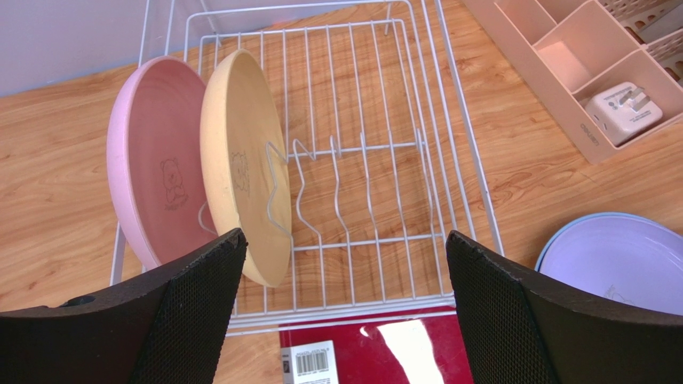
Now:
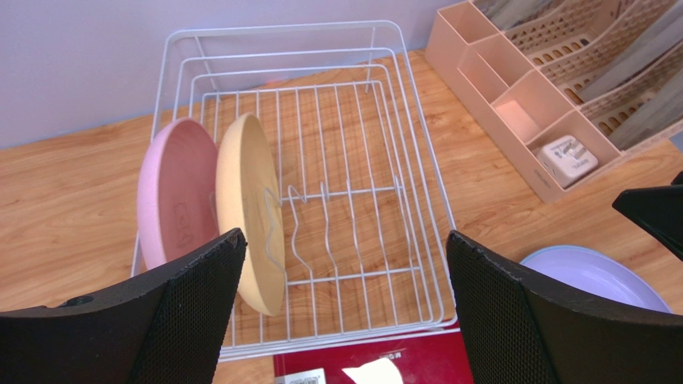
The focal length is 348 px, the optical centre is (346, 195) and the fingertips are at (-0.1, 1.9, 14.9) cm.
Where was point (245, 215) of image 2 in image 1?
[237, 172]
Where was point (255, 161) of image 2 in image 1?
[254, 112]
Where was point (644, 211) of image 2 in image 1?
out of view
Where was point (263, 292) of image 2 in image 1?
[262, 269]
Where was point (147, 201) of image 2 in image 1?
[116, 154]
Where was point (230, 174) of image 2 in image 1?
[214, 124]
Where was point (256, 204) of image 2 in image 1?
[259, 160]
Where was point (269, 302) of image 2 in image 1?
[270, 277]
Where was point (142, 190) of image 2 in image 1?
[110, 142]
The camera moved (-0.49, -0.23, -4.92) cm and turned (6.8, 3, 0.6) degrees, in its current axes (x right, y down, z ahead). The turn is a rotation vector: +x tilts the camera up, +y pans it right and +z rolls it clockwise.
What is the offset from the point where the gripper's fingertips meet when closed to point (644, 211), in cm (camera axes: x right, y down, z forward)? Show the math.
Same point in image 1: out of view, so can't triangulate
Depth by eye ≈ 26.3 cm
Right of the camera ≈ 22.9 cm
Down from the camera ≈ 1.2 cm
From the fingertips = (right, down, depth) − fingertips = (22.9, 1.2, 26.3) − (-0.1, 1.9, 14.9) = (23.0, -0.7, 11.4) cm
Between the fingers? no
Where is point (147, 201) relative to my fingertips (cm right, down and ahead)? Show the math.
Same point in image 1: (116, 154)
Lens distortion: small
Without the rotation = (116, 154) rotated by (-6.8, -3, -0.6) degrees = (90, 197)
Shift in x = 90 − 147 = -57 px
Pixels from centre = 90 − 346 = -256 px
Depth = (focal length × move right − pixels from centre × move ahead) / shift = (348 × (-0.49) − (-256) × (-4.92)) / (-57) = (-170.52 − 1259.52) / (-57) = -1430.04 / (-57) = 25.1 cm
Right of the camera ≈ -14.5 cm
Down from the camera ≈ 0.4 cm
From the fingertips = (right, down, depth) − fingertips = (-14.5, 0.4, 25.1) − (-0.1, 1.9, 14.9) = (-14.4, -1.5, 10.2) cm
Between the fingers? no
